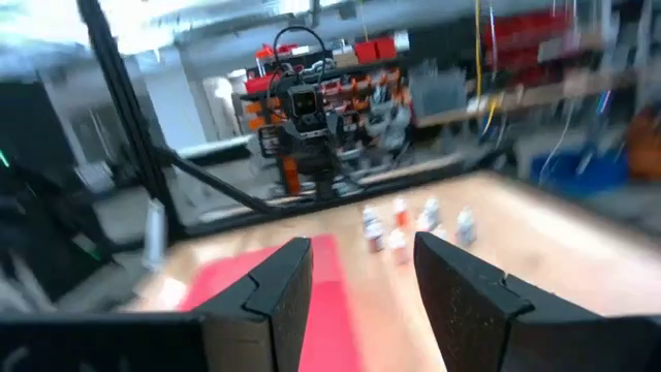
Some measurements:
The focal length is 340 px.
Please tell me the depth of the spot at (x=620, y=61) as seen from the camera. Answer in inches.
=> About 111.7 inches.
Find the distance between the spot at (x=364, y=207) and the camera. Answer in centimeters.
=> About 73.7 centimeters.
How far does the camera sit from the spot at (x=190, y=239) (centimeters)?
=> About 81.9 centimeters.
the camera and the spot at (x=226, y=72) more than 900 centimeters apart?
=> No.
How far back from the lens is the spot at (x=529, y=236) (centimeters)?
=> About 46.8 centimeters.
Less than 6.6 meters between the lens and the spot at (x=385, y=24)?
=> Yes.
